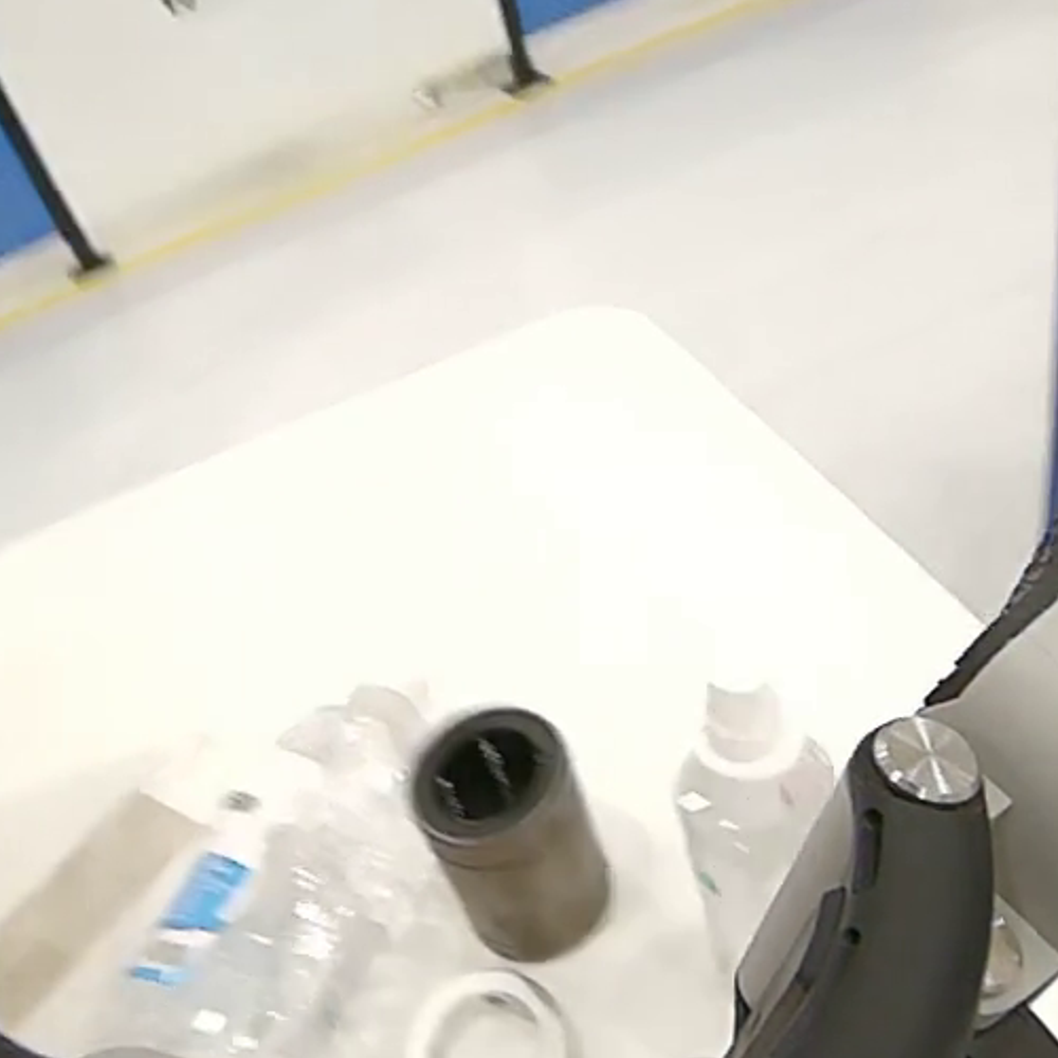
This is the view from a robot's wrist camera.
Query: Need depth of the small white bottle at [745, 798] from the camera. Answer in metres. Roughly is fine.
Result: Approximately 0.24 metres.
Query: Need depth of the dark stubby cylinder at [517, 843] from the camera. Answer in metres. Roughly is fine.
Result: Approximately 0.28 metres.
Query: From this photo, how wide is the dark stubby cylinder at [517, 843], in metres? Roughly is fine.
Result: Approximately 0.04 metres.
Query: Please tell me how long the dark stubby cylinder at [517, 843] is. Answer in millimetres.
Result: Approximately 81 millimetres.
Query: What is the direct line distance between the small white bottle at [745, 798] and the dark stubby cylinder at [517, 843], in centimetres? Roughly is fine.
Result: Approximately 7 centimetres.
